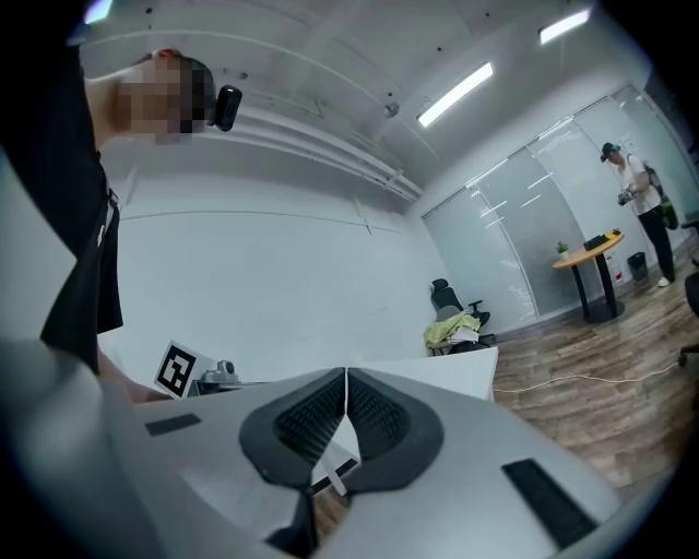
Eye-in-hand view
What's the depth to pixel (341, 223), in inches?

67.8 inches, roughly.

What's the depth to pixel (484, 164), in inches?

67.1 inches, roughly.

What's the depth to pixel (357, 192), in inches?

87.2 inches, roughly.

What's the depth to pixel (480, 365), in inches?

17.9 inches, roughly.

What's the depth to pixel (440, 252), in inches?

97.3 inches, roughly.

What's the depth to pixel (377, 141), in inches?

79.9 inches, roughly.

